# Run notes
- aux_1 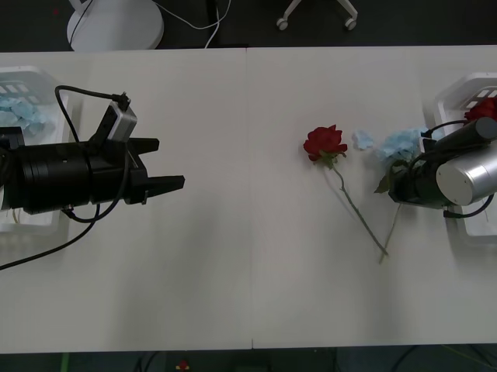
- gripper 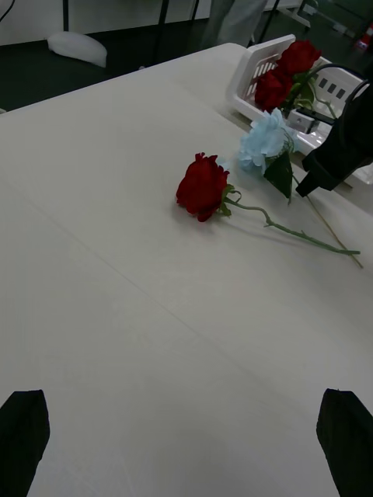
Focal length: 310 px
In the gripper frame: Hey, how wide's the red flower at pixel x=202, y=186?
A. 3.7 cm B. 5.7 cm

B

